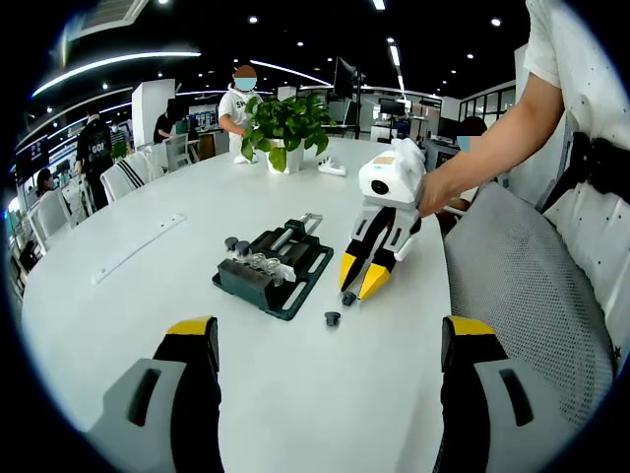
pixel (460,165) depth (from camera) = 25.9 centimeters
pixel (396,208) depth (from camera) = 27.2 centimeters
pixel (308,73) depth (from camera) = 452.3 centimeters
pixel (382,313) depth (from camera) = 24.2 centimeters
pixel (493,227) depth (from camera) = 26.3 centimeters
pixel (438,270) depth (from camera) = 31.4 centimeters
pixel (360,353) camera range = 19.6 centimeters
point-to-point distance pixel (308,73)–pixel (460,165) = 606.3 centimeters
